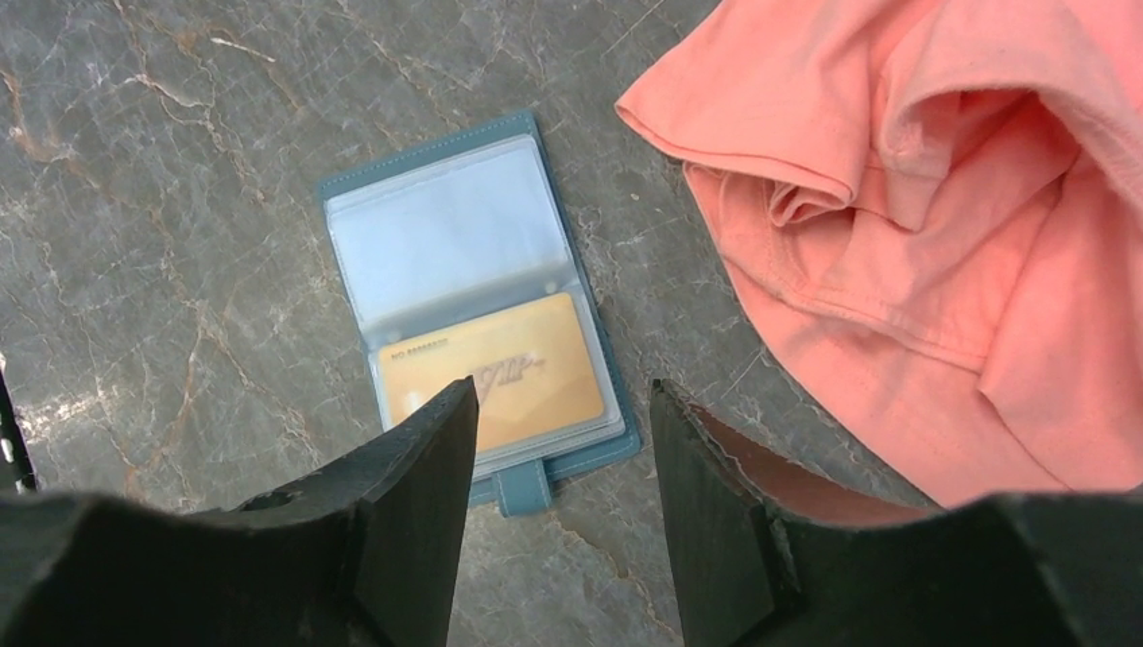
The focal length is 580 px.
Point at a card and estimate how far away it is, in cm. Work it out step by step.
Location: (518, 347)
Edge pixels: (470, 321), (508, 443)
Apparent size = √((508 - 470)² + (443 - 321)²) = 128 px
Actual size ≈ 5.3 cm
Distance = focal length · actual size / apparent size = 580 · 5.3 / 128 = 24.0 cm
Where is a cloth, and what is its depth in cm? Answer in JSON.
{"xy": [902, 135], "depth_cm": 19.4}
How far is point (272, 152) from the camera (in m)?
0.269
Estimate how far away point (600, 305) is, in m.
0.256
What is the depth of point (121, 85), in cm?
27.6
